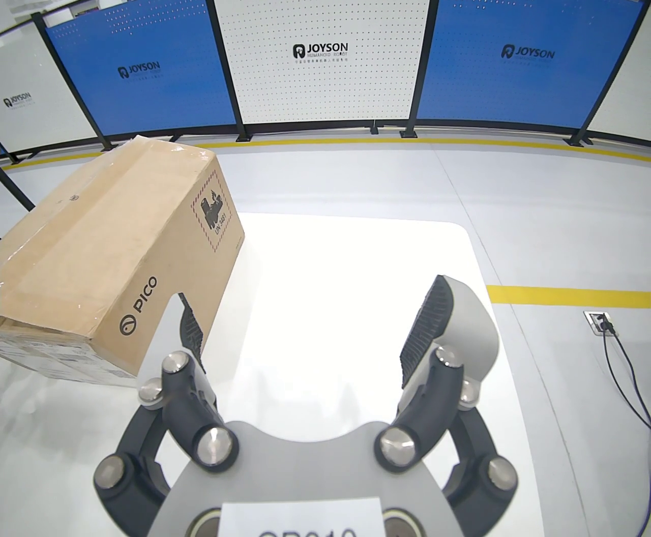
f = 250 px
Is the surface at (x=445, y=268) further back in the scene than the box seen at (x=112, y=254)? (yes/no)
Yes.
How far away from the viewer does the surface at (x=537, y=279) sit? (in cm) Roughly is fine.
About 115 cm from the camera.
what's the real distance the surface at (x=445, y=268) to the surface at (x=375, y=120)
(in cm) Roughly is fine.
Approximately 216 cm.
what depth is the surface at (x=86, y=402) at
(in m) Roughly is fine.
Looks like 0.32 m.
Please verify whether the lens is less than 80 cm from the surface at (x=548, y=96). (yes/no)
No.
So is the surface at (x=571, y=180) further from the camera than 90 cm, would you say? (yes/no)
Yes.
